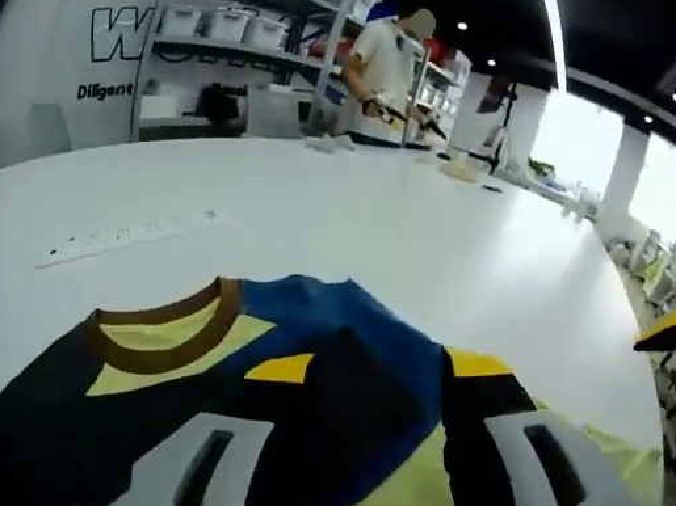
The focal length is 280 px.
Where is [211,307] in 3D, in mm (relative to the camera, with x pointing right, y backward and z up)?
(-99, -200, -43)

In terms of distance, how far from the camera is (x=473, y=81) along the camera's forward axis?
420.7 cm

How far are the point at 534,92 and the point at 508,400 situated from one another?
19.432 ft

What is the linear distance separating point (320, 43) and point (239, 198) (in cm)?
281.7

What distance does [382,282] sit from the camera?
285 mm

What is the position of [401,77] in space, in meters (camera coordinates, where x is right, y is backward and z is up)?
(0.308, -1.229, 0.920)

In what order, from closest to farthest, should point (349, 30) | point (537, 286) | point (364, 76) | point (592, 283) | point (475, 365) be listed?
point (475, 365) < point (537, 286) < point (592, 283) < point (364, 76) < point (349, 30)

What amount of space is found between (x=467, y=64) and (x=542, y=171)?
8.812ft

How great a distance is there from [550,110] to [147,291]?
5.86 m

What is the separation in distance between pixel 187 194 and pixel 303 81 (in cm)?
281.3

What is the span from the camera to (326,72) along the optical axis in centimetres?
201.6

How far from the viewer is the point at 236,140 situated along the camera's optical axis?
0.82m

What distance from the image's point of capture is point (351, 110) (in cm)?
130.3

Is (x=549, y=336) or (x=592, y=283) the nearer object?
(x=549, y=336)

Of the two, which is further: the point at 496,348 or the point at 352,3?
the point at 352,3

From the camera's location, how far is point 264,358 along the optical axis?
0.17 meters

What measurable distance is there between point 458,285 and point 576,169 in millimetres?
5341

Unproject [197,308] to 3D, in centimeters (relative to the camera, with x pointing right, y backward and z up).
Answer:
(-11.1, -19.6, -4.5)

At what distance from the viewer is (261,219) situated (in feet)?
1.18

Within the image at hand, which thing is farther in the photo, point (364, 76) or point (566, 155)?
point (566, 155)

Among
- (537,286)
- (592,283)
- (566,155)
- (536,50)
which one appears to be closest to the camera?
(537,286)

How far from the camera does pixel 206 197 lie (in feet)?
1.27

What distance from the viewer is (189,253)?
259 millimetres
